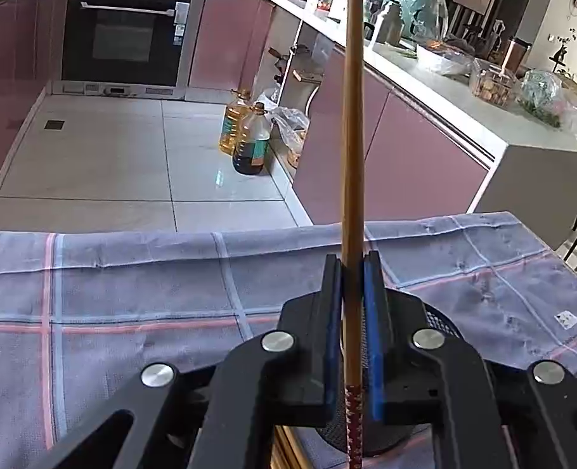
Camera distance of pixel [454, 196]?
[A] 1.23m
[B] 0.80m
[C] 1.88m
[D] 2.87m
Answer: B
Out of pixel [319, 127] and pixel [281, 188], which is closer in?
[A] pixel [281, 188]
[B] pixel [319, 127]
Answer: B
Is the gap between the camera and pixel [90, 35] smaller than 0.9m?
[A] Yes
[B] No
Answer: B
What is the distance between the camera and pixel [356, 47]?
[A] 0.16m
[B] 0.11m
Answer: B
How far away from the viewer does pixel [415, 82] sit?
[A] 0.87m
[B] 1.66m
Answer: A
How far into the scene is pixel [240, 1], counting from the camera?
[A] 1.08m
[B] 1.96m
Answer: B
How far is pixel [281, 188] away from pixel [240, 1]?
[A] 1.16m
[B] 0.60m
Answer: A
